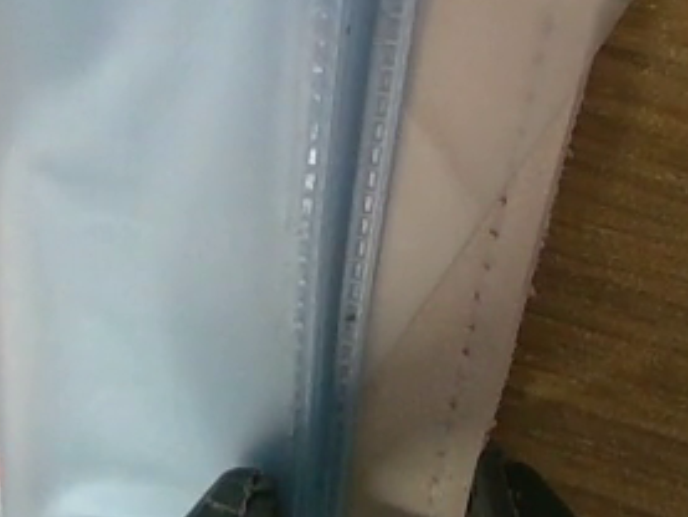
**The spot at pixel (609, 359) — depth?**
about 8.8 cm

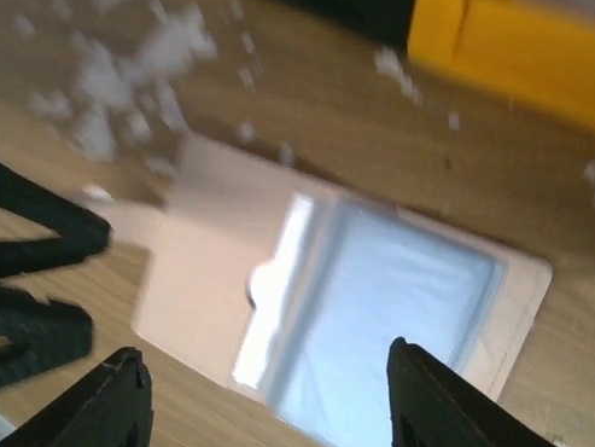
**The spot at pixel (194, 263) — depth?**
about 23.3 cm

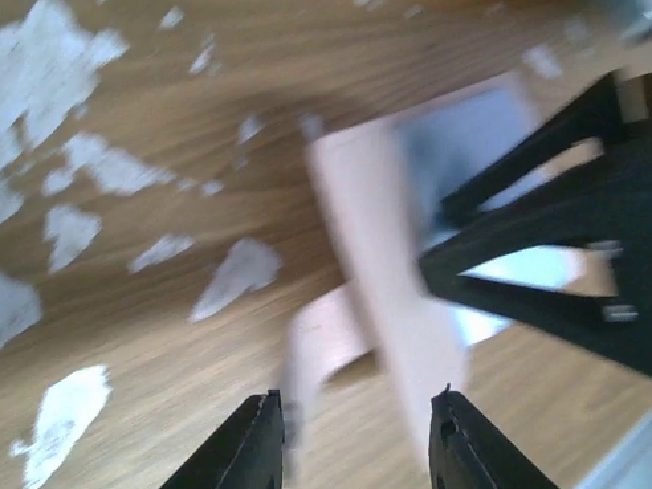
**The spot at pixel (200, 309) — depth?**
about 17.2 cm

